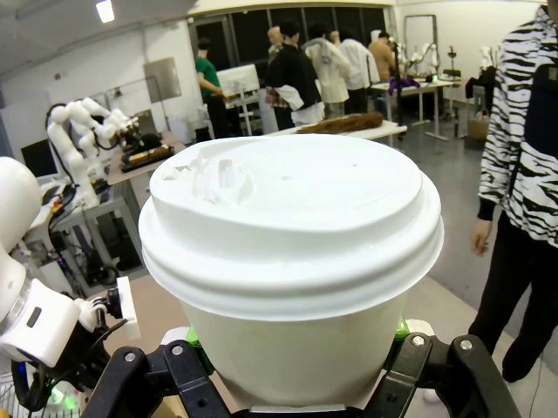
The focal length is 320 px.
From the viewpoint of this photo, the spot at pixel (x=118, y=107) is 499 cm away.
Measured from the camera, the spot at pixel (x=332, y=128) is 197 cm away.
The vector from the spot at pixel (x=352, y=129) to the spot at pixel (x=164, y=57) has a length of 473 cm.
